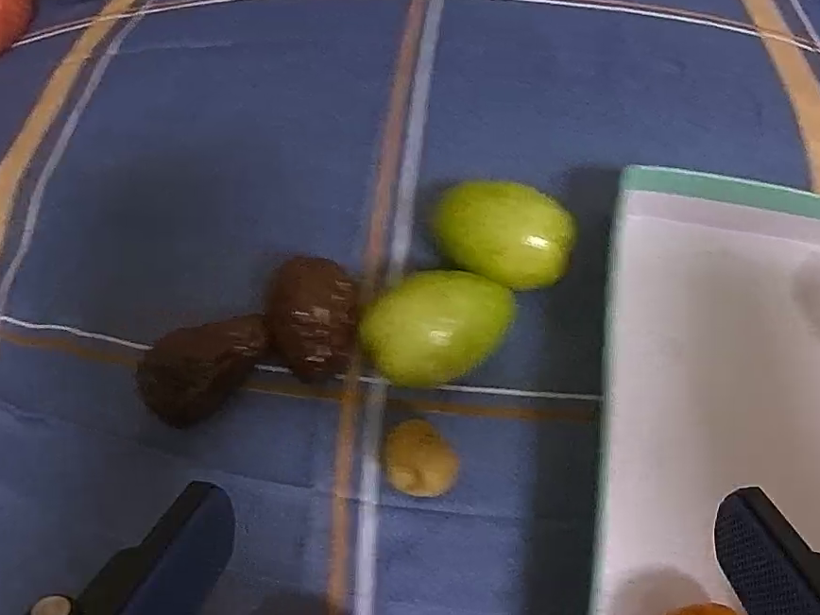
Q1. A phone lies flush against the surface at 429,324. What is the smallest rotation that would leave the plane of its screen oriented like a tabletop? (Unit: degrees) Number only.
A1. 15

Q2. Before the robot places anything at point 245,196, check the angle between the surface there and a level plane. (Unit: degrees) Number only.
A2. 0

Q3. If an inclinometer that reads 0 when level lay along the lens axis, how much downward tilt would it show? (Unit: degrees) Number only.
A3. 66

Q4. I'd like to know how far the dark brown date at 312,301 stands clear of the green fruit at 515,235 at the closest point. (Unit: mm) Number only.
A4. 33

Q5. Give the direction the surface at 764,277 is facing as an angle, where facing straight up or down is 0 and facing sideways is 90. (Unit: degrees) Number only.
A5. 1

